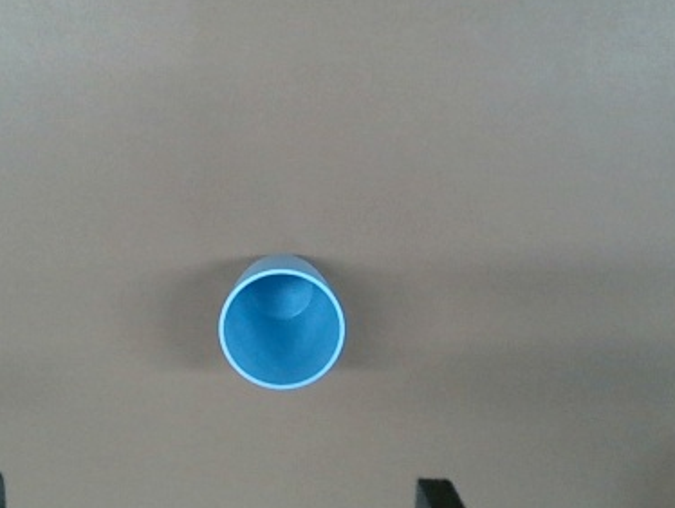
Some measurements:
The picture puts the spot at (457, 409) at a depth of 0.57 m.
The spot at (582, 290) is at a depth of 0.55 m.
Looking through the camera, the spot at (607, 217) is about 0.54 m away.
The actual distance between the spot at (582, 290) and the spot at (103, 206) is close to 0.37 m.
The spot at (121, 329) lies at a distance from the spot at (607, 217) of about 0.38 m.
The range from the camera to the spot at (316, 105) is 0.51 m.
The spot at (103, 206) sits 0.51 m from the camera.
